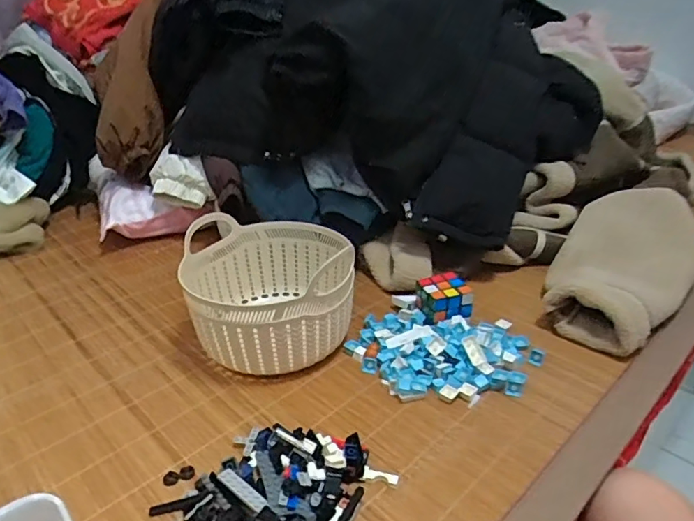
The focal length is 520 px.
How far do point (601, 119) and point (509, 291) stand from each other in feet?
1.62

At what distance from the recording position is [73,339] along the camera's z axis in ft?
2.42

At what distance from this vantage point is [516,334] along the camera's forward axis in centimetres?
72.5

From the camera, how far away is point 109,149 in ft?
3.21

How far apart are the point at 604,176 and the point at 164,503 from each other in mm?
939

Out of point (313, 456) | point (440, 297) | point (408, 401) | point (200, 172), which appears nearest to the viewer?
point (313, 456)

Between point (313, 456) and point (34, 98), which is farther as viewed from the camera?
point (34, 98)

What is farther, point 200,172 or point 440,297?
point 200,172

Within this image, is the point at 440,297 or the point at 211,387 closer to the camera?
the point at 211,387

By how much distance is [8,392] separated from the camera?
0.65 meters

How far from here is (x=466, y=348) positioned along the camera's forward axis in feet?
2.17

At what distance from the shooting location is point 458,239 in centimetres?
84.3

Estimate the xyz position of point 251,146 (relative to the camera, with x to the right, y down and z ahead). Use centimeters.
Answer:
(-16.6, -19.9, 90.6)

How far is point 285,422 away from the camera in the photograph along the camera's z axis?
0.59 m

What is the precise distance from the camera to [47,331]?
75.3 cm

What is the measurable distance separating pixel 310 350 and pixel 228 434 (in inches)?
5.37

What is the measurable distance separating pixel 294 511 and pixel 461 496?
160 millimetres

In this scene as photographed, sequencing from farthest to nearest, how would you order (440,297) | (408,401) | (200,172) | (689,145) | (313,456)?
(689,145) > (200,172) > (440,297) > (408,401) > (313,456)

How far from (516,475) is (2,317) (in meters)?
0.75

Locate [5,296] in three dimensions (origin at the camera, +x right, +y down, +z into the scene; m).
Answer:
(-0.555, 0.058, 0.845)

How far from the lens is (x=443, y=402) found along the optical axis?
613 millimetres

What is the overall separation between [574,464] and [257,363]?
14.48 inches

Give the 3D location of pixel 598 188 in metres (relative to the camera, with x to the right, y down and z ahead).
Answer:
(0.469, -0.133, 0.969)
